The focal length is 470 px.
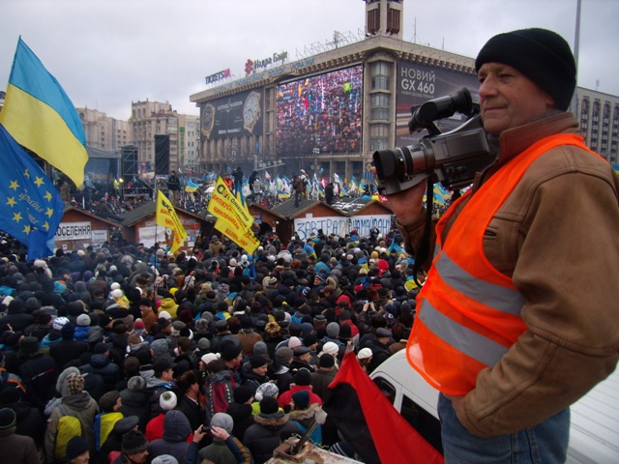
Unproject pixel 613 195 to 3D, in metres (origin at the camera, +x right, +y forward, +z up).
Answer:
(0.74, 1.15, 0.09)

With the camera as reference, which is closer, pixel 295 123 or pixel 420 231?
pixel 420 231

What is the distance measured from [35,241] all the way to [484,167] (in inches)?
279

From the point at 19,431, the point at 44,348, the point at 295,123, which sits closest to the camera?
the point at 19,431

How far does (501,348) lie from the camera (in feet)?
4.22

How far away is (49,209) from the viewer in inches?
279

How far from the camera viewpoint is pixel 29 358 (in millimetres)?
5461

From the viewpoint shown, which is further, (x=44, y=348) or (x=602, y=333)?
(x=44, y=348)

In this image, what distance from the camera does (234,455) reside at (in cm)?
374

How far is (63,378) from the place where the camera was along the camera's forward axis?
4.84 meters

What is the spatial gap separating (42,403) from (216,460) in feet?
8.80

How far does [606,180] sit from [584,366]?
455 millimetres

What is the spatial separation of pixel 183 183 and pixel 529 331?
4581 centimetres

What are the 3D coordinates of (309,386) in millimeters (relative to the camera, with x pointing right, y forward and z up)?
(5, 4938, -1606)

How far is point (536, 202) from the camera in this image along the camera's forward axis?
1202 mm

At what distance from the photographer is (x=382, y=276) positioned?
1011cm

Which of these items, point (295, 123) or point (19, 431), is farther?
point (295, 123)

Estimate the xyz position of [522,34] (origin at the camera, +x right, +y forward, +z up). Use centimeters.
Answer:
(63, 139, 58)

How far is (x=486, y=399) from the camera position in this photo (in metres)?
1.24

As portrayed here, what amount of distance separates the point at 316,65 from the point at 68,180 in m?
47.4

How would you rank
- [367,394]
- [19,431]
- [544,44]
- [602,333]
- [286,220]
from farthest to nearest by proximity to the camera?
[286,220]
[19,431]
[367,394]
[544,44]
[602,333]

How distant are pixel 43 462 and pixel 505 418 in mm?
4830

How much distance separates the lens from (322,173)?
66375mm
